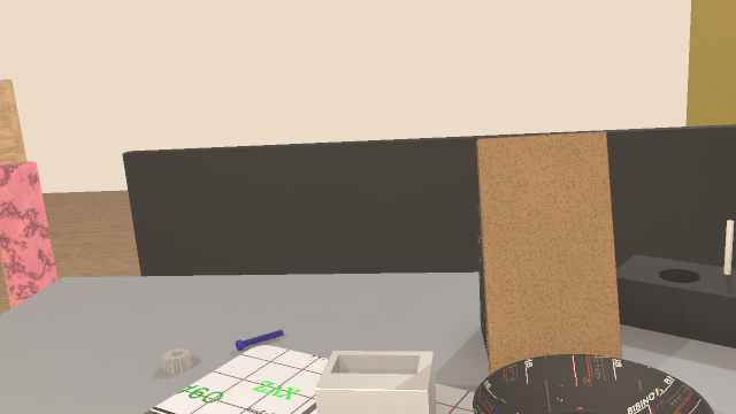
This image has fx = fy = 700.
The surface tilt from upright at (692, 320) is 0°.
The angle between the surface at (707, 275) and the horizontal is 1°.
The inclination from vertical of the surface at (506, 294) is 18°.
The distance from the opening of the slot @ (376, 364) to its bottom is 11 millimetres.
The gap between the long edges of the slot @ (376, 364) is 27 millimetres.
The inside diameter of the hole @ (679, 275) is 34 millimetres.
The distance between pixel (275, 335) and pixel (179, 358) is 86 millimetres.
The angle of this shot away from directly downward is 76°.
